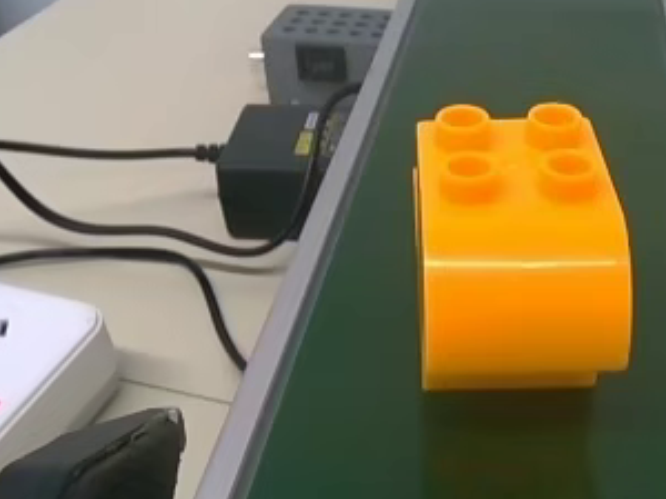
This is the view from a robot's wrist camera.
Input: Can you see the block?
Output: Yep.
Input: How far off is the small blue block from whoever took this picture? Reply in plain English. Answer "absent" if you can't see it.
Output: absent
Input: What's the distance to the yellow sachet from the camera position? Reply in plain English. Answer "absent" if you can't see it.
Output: absent
